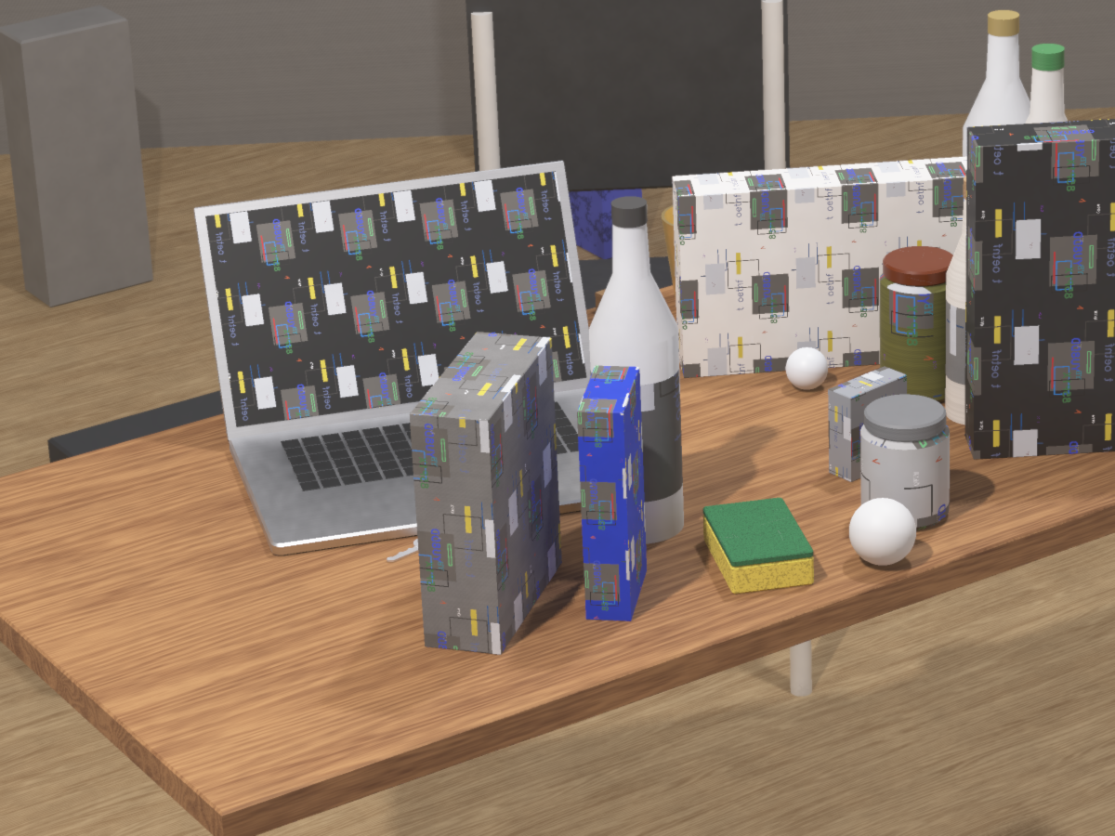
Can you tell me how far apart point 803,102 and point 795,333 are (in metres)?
3.262

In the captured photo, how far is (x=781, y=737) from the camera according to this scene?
14.491ft

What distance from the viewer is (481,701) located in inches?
108.43

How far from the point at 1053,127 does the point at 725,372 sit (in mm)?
446

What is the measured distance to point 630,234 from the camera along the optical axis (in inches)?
114.34

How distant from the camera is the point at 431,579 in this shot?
281.3 cm

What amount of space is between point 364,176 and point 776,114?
188.5 cm

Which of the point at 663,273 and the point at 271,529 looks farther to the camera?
the point at 663,273

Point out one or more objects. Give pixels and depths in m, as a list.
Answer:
- ball (882, 531): 2.908 m
- jar (915, 318): 3.195 m

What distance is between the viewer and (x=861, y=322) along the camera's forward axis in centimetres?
330.7

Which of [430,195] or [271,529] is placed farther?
[430,195]

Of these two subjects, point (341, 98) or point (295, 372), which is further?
point (341, 98)

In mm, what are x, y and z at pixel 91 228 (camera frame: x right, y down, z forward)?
(-783, -318, 5827)

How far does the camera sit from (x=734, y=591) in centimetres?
290.1

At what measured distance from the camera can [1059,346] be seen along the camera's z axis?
121.33 inches

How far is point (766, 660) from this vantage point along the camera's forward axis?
15.102ft

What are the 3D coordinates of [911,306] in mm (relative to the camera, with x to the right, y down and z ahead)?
(325, -103, 3191)

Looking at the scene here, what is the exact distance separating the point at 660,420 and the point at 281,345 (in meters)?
0.440
